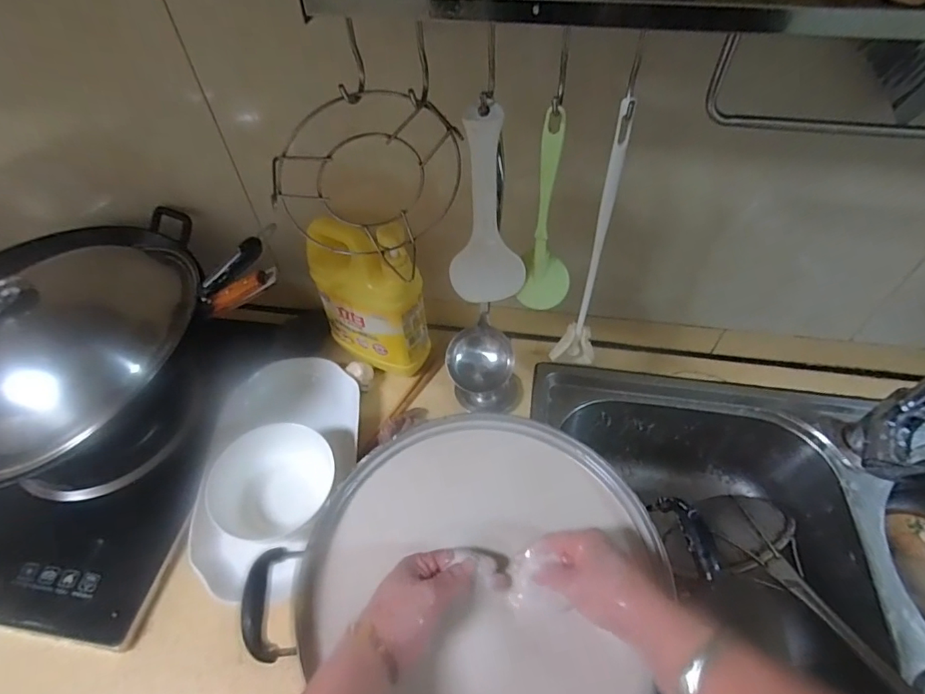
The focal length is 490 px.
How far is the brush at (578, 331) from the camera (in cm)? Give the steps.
Edges: (634, 97), (559, 362)
Actual span parallel to the image plane ≈ 24.1 cm
Apparent span = √((634 - 559)² + (362 - 97)²) = 275 px
Distance = focal length × actual span / apparent span = 490 × 24.1 / 275 = 42.9 cm
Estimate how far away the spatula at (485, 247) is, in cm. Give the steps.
Edges: (467, 110), (493, 302)
Actual span parallel to the image plane ≈ 15.7 cm
Apparent span = √((493 - 467)² + (302 - 110)²) = 194 px
Distance = focal length × actual span / apparent span = 490 × 15.7 / 194 = 39.7 cm
